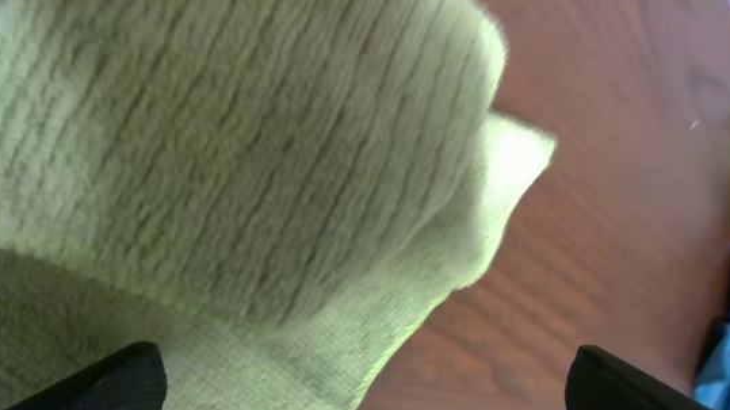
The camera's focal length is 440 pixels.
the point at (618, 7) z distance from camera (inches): 9.7
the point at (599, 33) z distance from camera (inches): 9.2
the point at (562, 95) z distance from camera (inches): 8.4
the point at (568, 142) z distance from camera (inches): 8.6
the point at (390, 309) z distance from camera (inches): 5.5
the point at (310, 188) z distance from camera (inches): 3.7
